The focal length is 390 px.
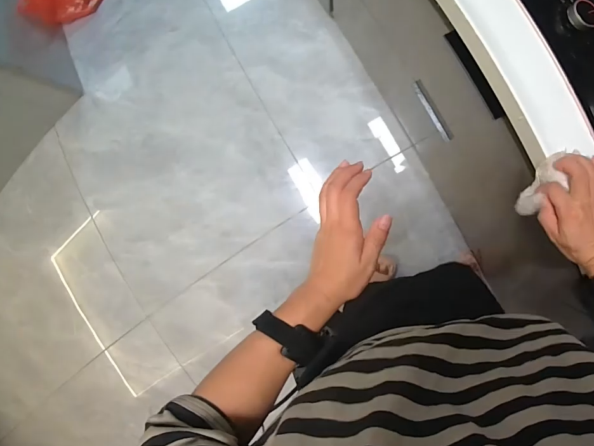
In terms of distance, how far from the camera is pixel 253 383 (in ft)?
1.113

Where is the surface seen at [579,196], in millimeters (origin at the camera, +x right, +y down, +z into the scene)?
(310, -37, 352)

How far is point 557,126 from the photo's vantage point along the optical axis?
0.386 meters

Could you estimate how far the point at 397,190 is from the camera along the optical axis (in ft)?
3.882

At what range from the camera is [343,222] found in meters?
0.385

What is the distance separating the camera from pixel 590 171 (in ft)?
1.124

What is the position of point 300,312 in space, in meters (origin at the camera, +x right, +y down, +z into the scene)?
(0.002, 0.088, 0.382)

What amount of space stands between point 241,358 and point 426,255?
958mm

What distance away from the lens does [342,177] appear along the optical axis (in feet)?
1.320

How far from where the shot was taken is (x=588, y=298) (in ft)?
1.197

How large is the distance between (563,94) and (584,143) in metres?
0.069

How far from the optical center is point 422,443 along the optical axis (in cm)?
19.9

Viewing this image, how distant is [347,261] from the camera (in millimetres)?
378

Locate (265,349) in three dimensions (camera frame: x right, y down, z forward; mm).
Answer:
(-34, 119, 363)
